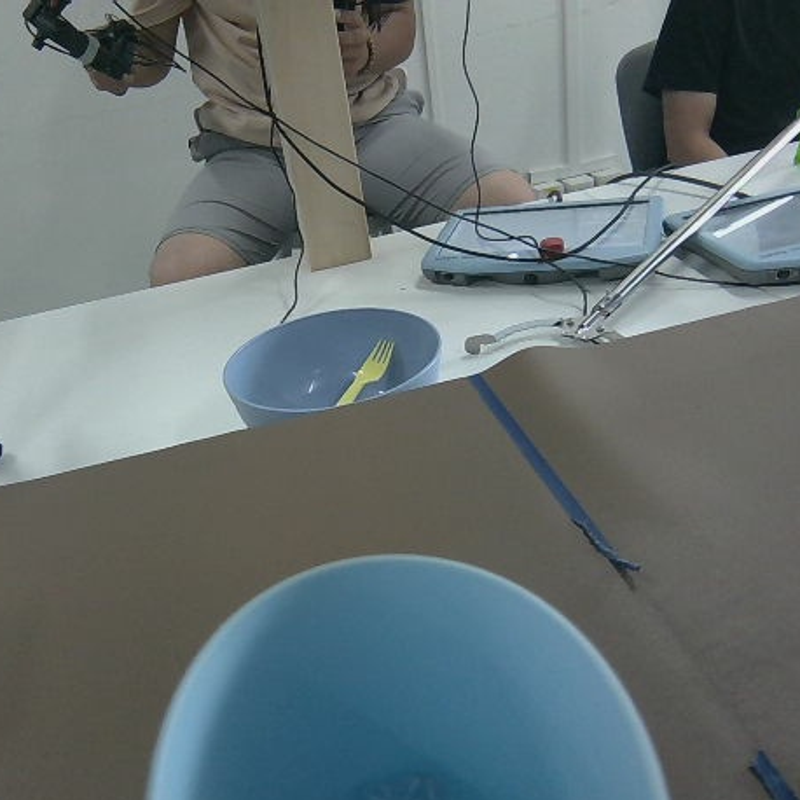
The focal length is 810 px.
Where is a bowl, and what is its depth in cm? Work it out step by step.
Location: (294, 371)
Endpoints: (226, 385), (438, 332)
Size in pixels = sqrt((438 - 226)**2 + (385 - 332)**2) = 219 px
Real size ~ 19.4 cm
Depth = focal length * real size / size in pixels = 810 * 19.4 / 219 = 71.8 cm
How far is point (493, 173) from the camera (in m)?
1.31
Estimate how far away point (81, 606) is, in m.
0.48
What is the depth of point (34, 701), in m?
0.42
